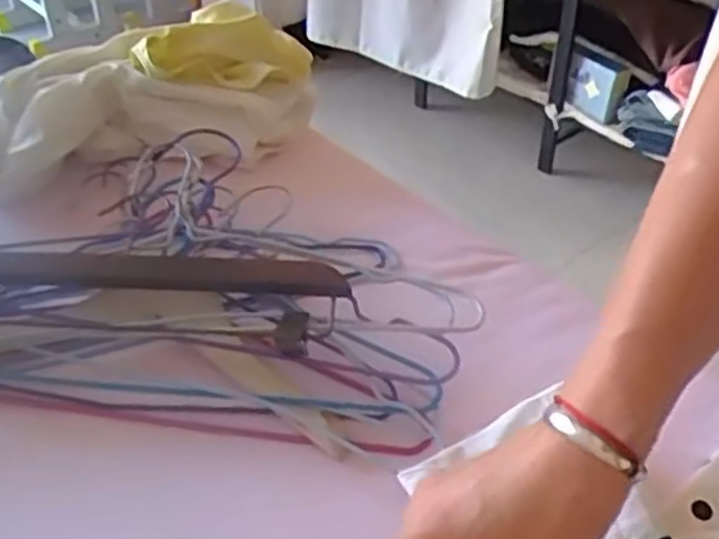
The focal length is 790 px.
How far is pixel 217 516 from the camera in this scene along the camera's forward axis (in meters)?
0.467

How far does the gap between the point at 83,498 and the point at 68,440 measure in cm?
4.4

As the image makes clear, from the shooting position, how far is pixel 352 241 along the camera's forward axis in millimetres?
637

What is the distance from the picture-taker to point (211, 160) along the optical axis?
0.712 metres

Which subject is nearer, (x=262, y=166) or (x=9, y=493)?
(x=9, y=493)

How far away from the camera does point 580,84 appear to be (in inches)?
56.08

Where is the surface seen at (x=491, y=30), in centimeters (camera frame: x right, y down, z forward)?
(23.6, -42.7, 142.5)

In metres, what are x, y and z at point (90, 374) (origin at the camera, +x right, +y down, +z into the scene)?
(-0.176, 0.069, 0.515)

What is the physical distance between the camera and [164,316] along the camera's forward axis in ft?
1.753

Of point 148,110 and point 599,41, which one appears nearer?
point 148,110

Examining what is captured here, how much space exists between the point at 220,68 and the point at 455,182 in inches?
42.10

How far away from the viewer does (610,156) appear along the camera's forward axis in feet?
5.086

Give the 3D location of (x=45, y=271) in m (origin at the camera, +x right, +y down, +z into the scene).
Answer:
(-0.212, 0.001, 0.532)

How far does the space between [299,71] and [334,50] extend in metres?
0.983

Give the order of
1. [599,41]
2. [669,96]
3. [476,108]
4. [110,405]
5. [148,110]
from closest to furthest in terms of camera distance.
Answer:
[110,405] → [148,110] → [669,96] → [599,41] → [476,108]

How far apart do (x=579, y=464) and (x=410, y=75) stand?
4.571 feet

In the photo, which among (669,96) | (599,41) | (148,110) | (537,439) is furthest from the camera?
(599,41)

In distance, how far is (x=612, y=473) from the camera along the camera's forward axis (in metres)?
0.307

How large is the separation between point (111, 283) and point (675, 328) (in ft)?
1.201

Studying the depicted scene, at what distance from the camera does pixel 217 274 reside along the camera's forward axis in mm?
527

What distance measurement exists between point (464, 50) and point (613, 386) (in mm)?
1260

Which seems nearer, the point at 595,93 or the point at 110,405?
the point at 110,405

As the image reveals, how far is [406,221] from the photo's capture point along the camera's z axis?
668mm
